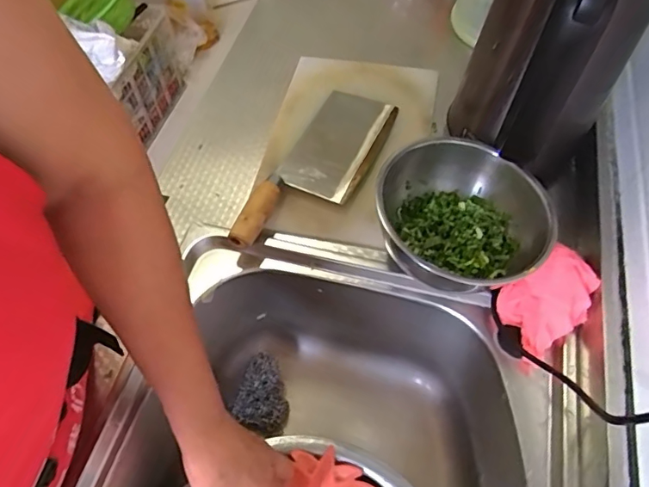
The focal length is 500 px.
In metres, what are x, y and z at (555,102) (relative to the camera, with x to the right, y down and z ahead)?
(0.205, -0.125, 0.442)

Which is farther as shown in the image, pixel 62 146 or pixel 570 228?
pixel 570 228

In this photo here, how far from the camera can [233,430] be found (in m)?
0.427

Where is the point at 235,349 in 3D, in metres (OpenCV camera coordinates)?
(-0.113, 0.135, 0.633)

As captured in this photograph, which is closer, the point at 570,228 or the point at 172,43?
the point at 570,228

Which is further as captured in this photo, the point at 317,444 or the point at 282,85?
the point at 282,85

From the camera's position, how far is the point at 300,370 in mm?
654

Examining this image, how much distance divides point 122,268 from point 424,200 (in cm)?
33.4

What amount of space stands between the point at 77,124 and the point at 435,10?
0.705m

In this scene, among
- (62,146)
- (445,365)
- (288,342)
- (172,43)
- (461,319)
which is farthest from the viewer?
(172,43)

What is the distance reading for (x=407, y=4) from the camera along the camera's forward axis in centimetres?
85.3

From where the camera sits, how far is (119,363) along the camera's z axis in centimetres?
48.2

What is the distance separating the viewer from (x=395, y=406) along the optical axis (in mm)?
633

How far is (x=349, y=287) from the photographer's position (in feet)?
1.766

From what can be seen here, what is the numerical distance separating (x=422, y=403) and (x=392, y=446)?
6.7 centimetres

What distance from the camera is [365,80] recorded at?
68.2 cm

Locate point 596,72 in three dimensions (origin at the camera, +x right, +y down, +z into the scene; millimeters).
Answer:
(273, -171, 499)

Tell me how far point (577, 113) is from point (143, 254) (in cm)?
47.4

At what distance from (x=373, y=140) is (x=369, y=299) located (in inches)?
7.94

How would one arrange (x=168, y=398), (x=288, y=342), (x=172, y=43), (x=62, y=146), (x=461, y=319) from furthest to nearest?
(x=172, y=43), (x=288, y=342), (x=461, y=319), (x=168, y=398), (x=62, y=146)

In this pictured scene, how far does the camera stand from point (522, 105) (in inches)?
18.33

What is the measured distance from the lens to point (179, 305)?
14.33 inches

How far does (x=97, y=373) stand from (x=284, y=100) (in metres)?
0.404
